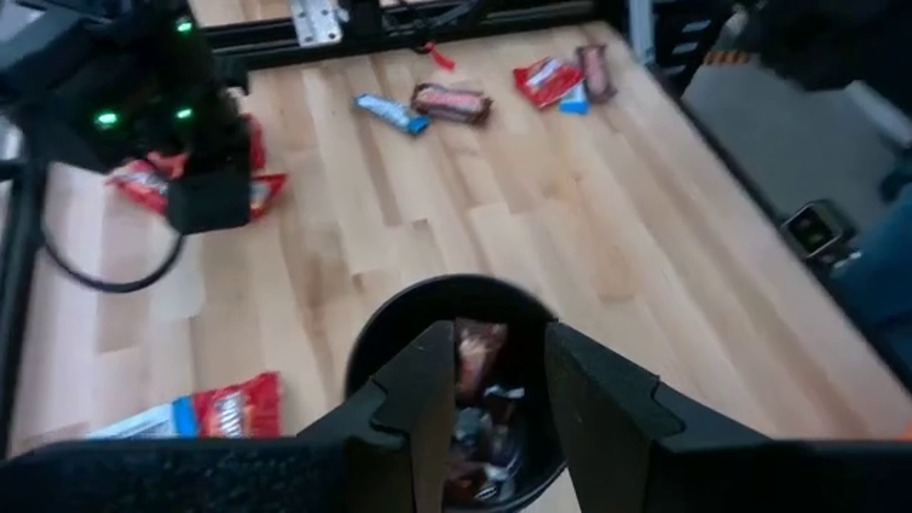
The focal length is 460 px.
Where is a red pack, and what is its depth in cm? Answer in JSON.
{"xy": [238, 408], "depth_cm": 34.9}
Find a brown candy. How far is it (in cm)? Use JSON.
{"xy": [460, 106], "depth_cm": 54.5}
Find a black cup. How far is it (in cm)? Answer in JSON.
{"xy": [470, 297], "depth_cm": 32.8}
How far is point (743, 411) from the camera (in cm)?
39.6
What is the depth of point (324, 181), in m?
0.493
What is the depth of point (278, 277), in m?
0.432
